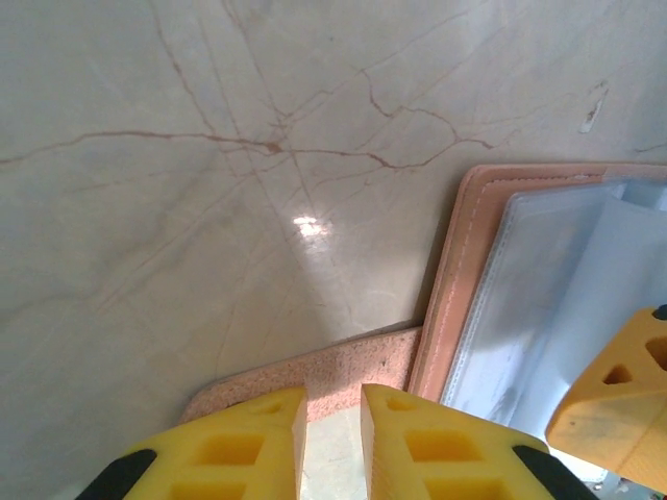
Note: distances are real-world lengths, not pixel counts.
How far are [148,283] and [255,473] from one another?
0.032m

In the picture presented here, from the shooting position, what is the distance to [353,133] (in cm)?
7.0

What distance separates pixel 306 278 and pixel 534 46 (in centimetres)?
6.6

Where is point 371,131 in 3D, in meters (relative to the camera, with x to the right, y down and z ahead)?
(0.008, -0.021, 0.072)

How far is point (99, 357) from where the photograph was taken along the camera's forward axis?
64 mm

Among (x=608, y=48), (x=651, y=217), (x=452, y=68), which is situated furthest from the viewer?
(x=651, y=217)

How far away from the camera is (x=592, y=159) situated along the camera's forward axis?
11.4 cm

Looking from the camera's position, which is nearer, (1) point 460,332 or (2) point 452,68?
(2) point 452,68

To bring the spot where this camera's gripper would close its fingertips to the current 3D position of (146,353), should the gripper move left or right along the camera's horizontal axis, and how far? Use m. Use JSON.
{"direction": "left", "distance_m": 0.031}

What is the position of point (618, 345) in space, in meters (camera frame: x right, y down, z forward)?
(0.070, 0.023, 0.098)

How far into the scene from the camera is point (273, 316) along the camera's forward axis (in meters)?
0.079

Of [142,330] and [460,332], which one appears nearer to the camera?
[142,330]

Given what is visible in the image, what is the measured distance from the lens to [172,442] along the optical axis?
0.065m

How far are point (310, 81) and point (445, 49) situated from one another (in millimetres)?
28

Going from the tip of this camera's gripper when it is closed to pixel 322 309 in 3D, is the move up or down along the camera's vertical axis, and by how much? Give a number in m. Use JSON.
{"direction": "up", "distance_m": 0.023}

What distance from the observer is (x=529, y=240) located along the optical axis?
10.2 centimetres

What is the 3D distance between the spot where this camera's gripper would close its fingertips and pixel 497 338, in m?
0.053

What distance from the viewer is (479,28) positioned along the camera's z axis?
74 mm

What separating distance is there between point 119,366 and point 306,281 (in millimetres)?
35

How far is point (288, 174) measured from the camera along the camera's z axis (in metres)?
0.067

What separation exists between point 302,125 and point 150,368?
0.159 feet

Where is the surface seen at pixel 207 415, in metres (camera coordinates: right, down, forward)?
(-0.022, 0.030, 0.076)

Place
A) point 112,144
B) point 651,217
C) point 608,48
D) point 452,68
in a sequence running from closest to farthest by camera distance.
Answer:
point 112,144
point 452,68
point 608,48
point 651,217

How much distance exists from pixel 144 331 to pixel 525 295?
0.321 ft

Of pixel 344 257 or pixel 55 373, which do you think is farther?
pixel 344 257

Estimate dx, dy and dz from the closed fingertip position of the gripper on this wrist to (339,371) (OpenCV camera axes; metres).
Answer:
(0.002, -0.007, 0.003)

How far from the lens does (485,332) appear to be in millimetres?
109
